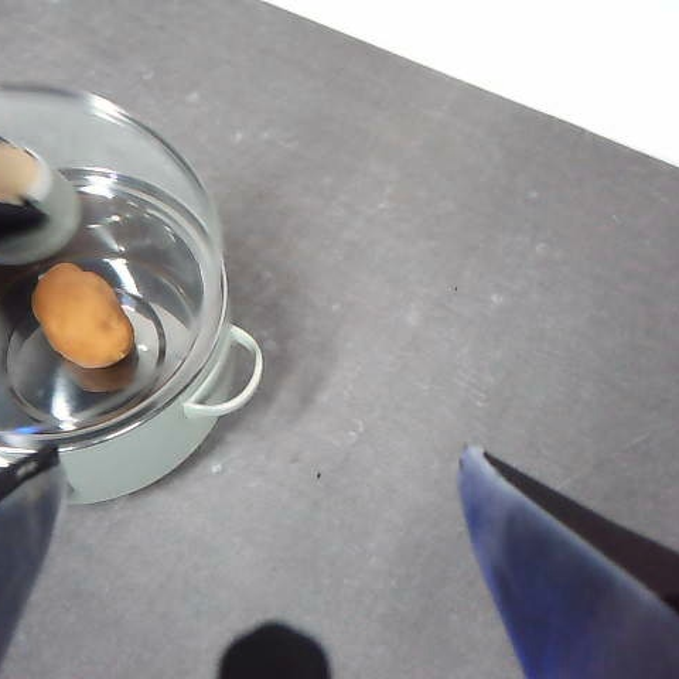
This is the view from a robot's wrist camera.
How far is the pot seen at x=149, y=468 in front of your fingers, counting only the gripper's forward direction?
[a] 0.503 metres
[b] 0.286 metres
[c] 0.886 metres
b
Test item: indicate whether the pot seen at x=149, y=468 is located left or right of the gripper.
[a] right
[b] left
b
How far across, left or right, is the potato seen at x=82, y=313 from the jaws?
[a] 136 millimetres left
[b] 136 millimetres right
a
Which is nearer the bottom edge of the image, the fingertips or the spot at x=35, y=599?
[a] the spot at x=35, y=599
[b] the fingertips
a
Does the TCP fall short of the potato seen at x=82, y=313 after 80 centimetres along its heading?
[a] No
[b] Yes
a
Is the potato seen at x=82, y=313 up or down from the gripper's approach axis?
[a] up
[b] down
b
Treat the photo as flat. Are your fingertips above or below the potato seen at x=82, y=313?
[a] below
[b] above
a
